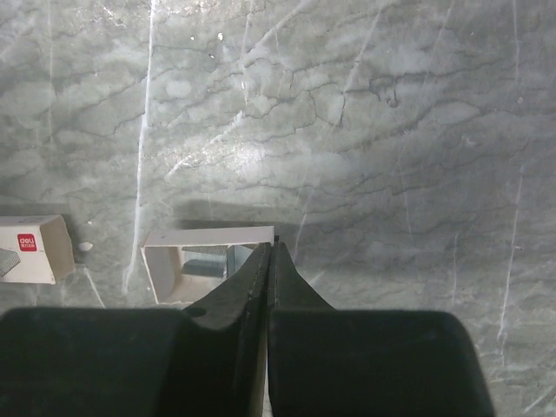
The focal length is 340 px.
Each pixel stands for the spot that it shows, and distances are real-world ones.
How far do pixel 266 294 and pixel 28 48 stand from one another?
0.444ft

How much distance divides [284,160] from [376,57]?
0.166 ft

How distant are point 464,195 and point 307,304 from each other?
0.091 meters

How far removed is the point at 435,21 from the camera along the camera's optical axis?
0.367 feet

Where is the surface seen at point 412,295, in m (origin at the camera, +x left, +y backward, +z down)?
(-0.060, -0.160, 0.042)

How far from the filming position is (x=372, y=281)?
6.29 inches

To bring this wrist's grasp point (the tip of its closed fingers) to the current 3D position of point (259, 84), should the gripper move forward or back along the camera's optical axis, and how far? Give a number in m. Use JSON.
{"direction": "back", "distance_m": 0.021}

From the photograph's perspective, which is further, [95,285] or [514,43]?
[95,285]

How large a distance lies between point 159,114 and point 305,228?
7.8 cm

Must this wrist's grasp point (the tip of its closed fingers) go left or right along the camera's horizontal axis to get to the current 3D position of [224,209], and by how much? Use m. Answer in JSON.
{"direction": "left", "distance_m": 0.021}

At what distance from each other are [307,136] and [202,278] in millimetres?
81

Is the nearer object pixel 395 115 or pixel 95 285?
pixel 395 115

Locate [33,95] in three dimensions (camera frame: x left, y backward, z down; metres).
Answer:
(0.105, -0.141, -0.046)

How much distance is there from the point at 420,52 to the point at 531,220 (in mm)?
82

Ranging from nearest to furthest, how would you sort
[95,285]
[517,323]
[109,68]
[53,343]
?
[53,343] < [109,68] < [517,323] < [95,285]

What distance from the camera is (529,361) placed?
0.555ft

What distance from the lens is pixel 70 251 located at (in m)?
0.172

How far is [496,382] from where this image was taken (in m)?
0.178

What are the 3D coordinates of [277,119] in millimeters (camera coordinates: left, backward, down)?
(3, -133, -34)

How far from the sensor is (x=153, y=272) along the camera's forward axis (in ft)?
0.465

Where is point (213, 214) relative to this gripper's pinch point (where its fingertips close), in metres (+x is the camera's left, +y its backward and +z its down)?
(0.027, -0.006, -0.015)

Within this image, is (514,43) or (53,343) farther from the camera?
(514,43)

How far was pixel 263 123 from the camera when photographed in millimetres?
134

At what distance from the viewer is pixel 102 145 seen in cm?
14.7

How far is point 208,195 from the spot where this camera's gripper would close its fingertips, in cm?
3.6

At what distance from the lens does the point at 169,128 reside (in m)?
0.140

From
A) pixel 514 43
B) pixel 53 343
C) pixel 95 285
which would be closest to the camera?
pixel 53 343
